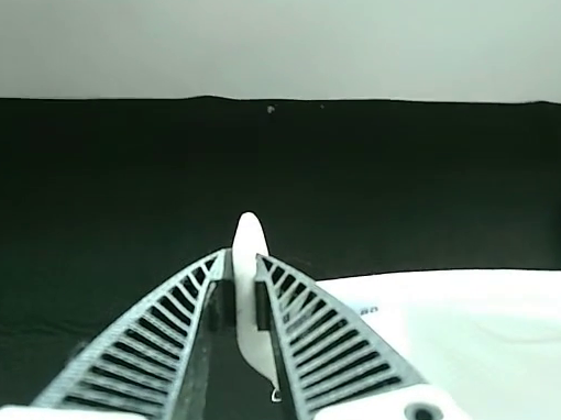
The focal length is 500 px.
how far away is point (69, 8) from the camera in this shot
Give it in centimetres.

55.5 cm

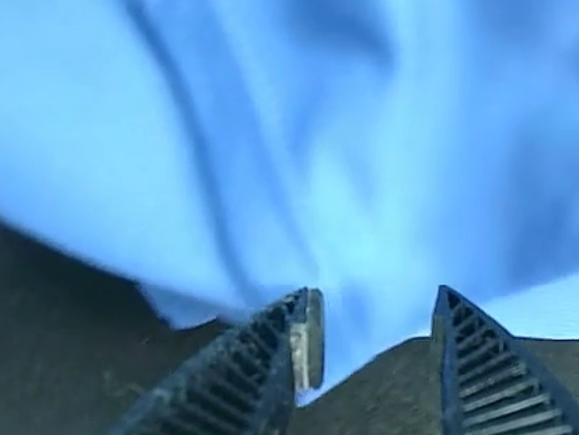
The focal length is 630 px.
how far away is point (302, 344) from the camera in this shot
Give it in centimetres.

12.1 cm

